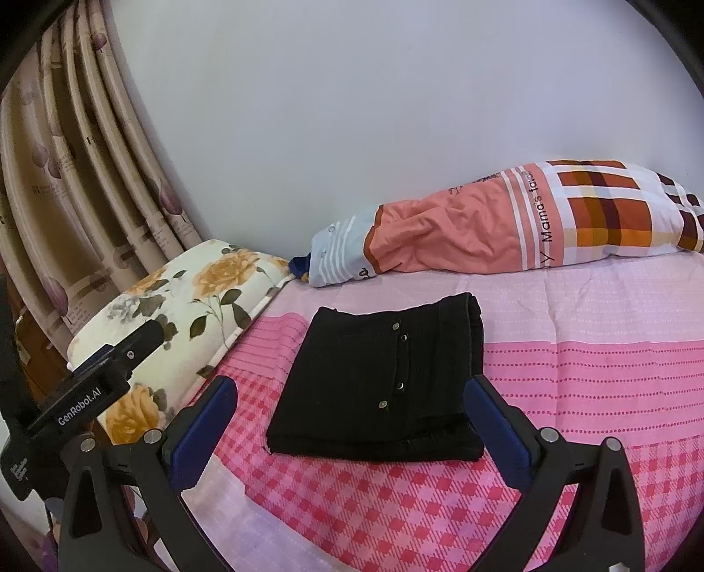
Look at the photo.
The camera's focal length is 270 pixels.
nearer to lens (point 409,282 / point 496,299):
point 496,299
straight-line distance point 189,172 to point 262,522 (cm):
95.0
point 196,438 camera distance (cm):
7.0
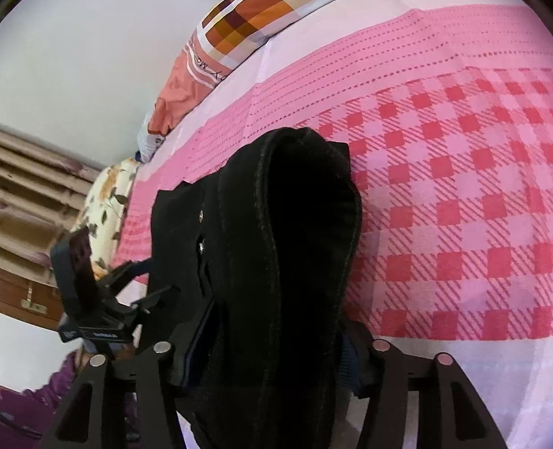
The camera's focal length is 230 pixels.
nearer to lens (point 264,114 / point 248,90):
point 264,114
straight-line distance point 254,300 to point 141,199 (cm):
60.2
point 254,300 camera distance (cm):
7.7
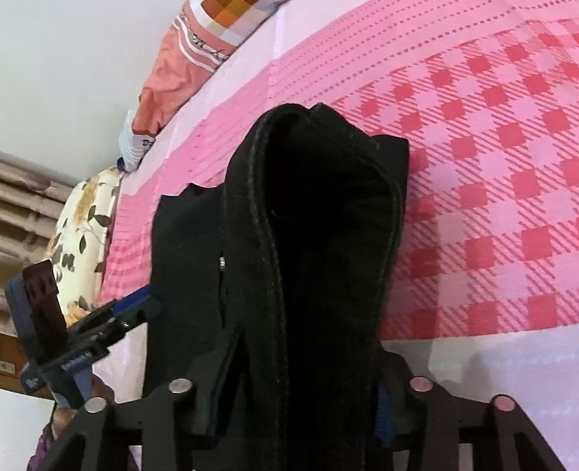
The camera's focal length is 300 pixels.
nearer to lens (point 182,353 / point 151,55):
point 182,353
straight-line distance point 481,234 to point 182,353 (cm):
21.8
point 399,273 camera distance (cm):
12.0
